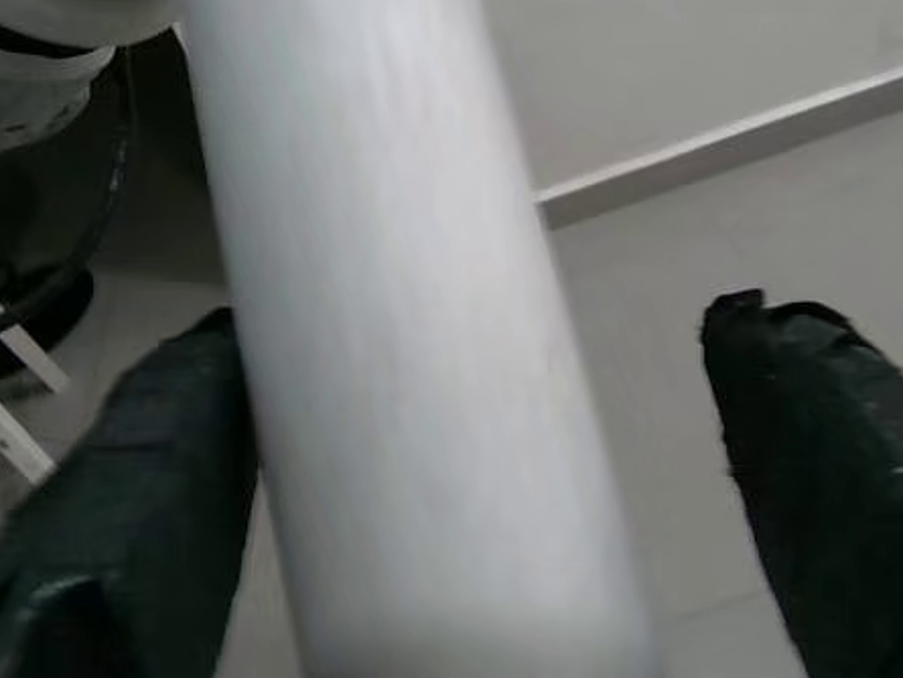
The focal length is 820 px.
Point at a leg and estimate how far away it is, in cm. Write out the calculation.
Location: (398, 268)
Edge pixels: (231, 284), (540, 222)
Span in pixels = sqrt((540 - 231)^2 + (284 - 222)^2) = 315 px
True span ≈ 3.4 cm
Depth = focal length * true span / span in pixels = 820 * 3.4 / 315 = 8.9 cm
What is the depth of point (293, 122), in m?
0.084
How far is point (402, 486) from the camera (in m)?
0.077
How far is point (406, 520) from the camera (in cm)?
7.6
